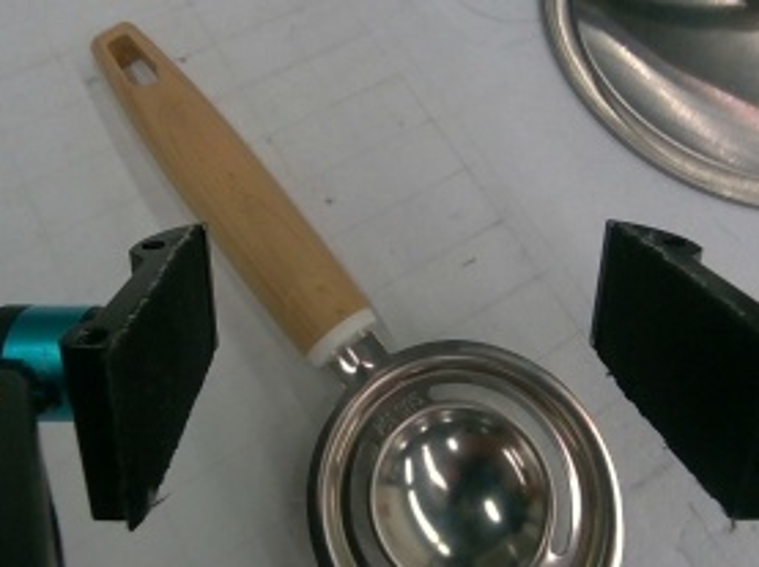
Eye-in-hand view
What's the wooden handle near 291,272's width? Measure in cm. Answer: 2.1 cm.
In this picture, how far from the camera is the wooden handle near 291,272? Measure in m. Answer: 0.149 m.
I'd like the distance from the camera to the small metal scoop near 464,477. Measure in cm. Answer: 14.3 cm.
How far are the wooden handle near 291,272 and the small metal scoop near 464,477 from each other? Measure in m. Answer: 0.065 m.
